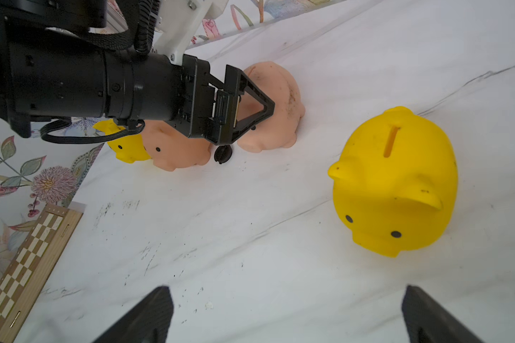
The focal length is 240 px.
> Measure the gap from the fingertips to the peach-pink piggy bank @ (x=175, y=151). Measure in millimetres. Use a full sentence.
Right now, the peach-pink piggy bank @ (x=175, y=151) is 319 mm from the gripper tips.
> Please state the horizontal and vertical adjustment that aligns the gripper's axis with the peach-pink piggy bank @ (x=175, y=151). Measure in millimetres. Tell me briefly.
Move 167 mm left and 53 mm down.
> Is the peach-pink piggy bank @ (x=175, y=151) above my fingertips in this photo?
Yes.
